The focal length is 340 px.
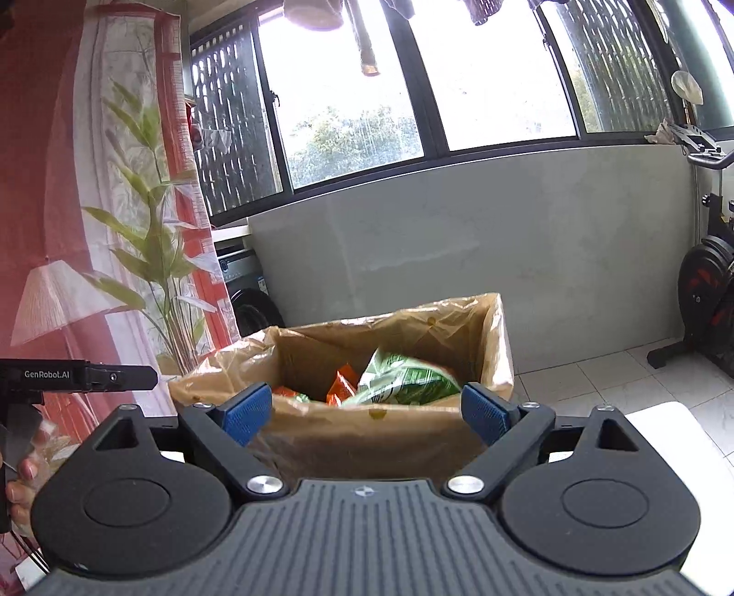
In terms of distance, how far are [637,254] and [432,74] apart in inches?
50.09

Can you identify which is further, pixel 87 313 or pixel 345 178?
pixel 345 178

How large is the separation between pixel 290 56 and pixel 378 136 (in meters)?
0.659

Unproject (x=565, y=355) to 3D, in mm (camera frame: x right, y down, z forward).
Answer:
(960, 238, 1443)

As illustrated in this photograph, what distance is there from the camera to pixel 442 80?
1.318 m

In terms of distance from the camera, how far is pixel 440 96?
4.412 feet

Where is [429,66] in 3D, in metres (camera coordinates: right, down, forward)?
(0.296, -1.121, 1.305)

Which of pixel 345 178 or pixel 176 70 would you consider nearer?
pixel 176 70

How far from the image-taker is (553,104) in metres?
1.238

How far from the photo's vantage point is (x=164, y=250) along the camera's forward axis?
0.702 m

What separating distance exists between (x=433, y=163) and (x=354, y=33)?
2.207ft

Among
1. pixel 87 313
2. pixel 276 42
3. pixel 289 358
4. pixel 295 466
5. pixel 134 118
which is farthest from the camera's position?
pixel 276 42

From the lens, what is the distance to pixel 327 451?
0.701ft

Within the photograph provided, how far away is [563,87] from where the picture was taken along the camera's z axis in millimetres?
1196

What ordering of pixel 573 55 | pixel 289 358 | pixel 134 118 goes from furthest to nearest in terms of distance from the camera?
pixel 573 55
pixel 134 118
pixel 289 358

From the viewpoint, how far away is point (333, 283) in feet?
5.045

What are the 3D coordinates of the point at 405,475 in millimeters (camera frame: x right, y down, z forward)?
(26, 110, 203)

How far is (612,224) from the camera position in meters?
1.220

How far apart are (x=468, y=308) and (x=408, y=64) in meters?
1.493

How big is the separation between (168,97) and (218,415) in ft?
3.237

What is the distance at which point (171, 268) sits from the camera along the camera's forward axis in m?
0.716

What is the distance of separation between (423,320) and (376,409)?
0.646ft
